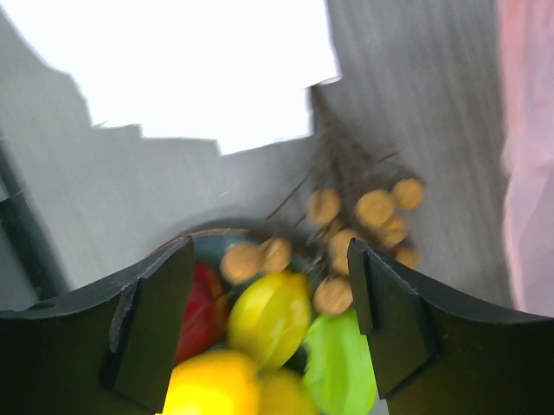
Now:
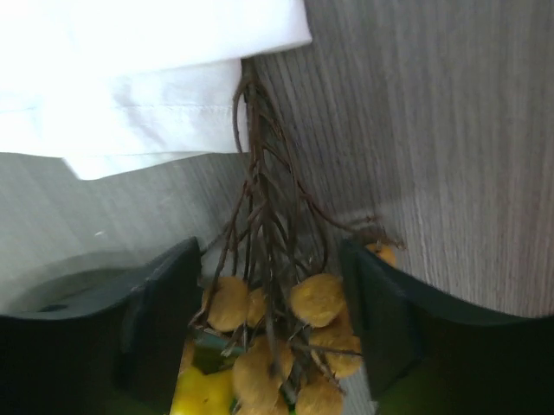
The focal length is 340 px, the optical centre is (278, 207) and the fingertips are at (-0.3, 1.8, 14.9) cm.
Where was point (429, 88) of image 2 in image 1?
[408, 100]
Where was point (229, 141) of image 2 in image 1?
[305, 129]
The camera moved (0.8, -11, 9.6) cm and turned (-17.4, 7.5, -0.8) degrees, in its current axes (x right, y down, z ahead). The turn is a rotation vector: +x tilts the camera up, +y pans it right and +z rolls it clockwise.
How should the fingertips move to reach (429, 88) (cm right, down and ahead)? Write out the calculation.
Match in image 1: (408, 100)
Lens distortion: small
Corrected for the turn = (408, 100) rotated by (17.4, -7.5, 0.8) degrees = (377, -20)
Disparity in y = -20 - 88 = -108 px
Pixels from centre = -20 - 207 = -227 px
Depth = (focal length * move down - pixels from centre * move ahead) / disparity = (340 * (-11) - (-227) * 9.6) / (-108) = (-3740 - (-2179.2)) / (-108) = -1560.8 / (-108) = 14.5 cm
Right of the camera = (x - centre x) * depth / focal length = (429 - 278) * 14.5 / 340 = 6.4 cm
Down from the camera = (y - centre y) * depth / focal length = (88 - 207) * 14.5 / 340 = -5.1 cm
From the fingertips = (right, down, depth) - fingertips = (6.4, -5.1, 14.5) - (-0.3, 1.8, 14.9) = (6.7, -6.9, -0.4) cm
If I closed now, would that point be between the fingertips? no
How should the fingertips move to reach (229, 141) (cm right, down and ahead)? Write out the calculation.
Match in image 1: (305, 129)
Lens distortion: small
Corrected for the turn = (305, 129) rotated by (17.4, -7.5, 0.8) degrees = (263, 8)
Disparity in y = 8 - 141 = -133 px
Pixels from centre = 8 - 207 = -199 px
Depth = (focal length * move down - pixels from centre * move ahead) / disparity = (340 * (-11) - (-199) * 9.6) / (-133) = (-3740 - (-1910.4)) / (-133) = -1829.6 / (-133) = 13.8 cm
Right of the camera = (x - centre x) * depth / focal length = (229 - 278) * 13.8 / 340 = -2.0 cm
Down from the camera = (y - centre y) * depth / focal length = (141 - 207) * 13.8 / 340 = -2.7 cm
From the fingertips = (right, down, depth) - fingertips = (-2.0, -2.7, 13.8) - (-0.3, 1.8, 14.9) = (-1.7, -4.5, -1.1) cm
If I closed now, would that point be between the fingertips? no
